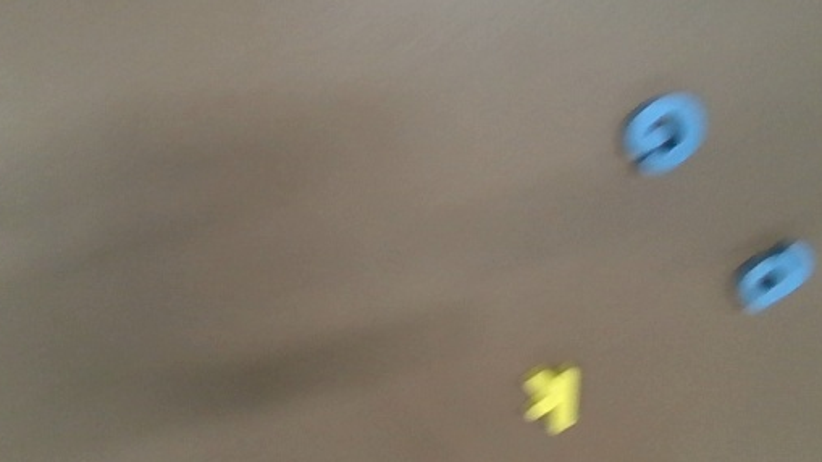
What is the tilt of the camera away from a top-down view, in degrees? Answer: 17 deg
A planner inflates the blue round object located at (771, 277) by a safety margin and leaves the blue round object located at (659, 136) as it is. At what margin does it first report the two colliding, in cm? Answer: 7 cm
